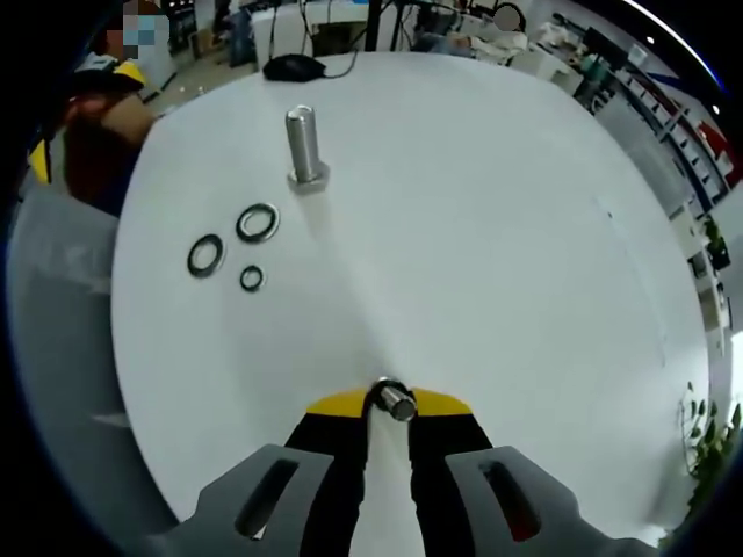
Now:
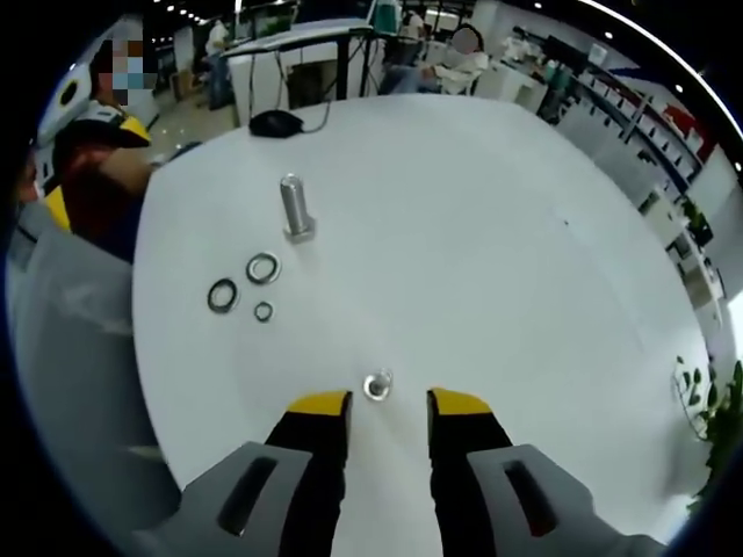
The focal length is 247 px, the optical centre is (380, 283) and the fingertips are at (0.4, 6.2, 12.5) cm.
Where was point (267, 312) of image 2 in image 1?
[256, 279]
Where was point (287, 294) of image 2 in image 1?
[283, 255]
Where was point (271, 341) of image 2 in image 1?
[258, 315]
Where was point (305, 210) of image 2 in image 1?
[317, 153]
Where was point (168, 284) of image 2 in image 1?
[151, 241]
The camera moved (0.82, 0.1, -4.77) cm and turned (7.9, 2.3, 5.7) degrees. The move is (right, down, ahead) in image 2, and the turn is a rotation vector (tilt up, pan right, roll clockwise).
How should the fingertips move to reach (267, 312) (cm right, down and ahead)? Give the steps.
Same point in image 1: (256, 279)
Lens distortion: small
Without the rotation = (256, 279) rotated by (-7.9, -2.3, -5.7) degrees = (244, 327)
Disparity in x = 244 - 267 = -23 px
Pixels from centre = 244 - 380 = -136 px
Depth = (focal length × move right - pixels from centre × move ahead) / disparity = (247 × 0.82 - (-136) × (-4.77)) / (-23) = (202.54 - 648.72) / (-23) = -446.18 / (-23) = 19.4 cm
Right of the camera ≈ -9.7 cm
Down from the camera ≈ 2.5 cm
From the fingertips = (right, down, depth) - fingertips = (-9.7, 2.5, 19.4) - (0.4, 6.2, 12.5) = (-10.1, -3.7, 6.9) cm
Between the fingers? no
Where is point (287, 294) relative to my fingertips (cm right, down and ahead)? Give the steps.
Same point in image 1: (283, 255)
Lens distortion: small
Without the rotation = (283, 255) rotated by (-7.9, -2.3, -5.7) degrees = (271, 299)
Disparity in x = 271 - 287 = -16 px
Pixels from centre = 271 - 380 = -109 px
Depth = (focal length × move right - pixels from centre × move ahead) / disparity = (247 × 0.82 - (-109) × (-4.77)) / (-16) = (202.54 - 519.93) / (-16) = -317.39 / (-16) = 19.8 cm
Right of the camera ≈ -7.9 cm
Down from the camera ≈ 0.9 cm
From the fingertips = (right, down, depth) - fingertips = (-7.9, 0.9, 19.8) - (0.4, 6.2, 12.5) = (-8.3, -5.3, 7.3) cm
Between the fingers? no
